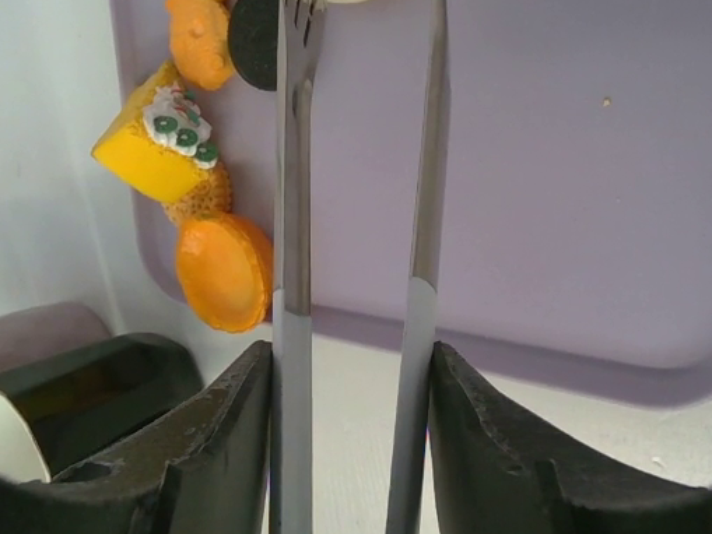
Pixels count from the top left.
<question>How much farther into the scene does the point at (32, 235) lie than the point at (20, 418)?</question>
<answer>About 16.2 centimeters.</answer>
<question>Please tell me whether the point at (11, 394) or the point at (504, 16) is farther from the camera.</question>
<answer>The point at (11, 394).</answer>
<question>How far away does the point at (133, 67) sit from the point where this was shot?</question>
<answer>About 33.3 centimeters.</answer>
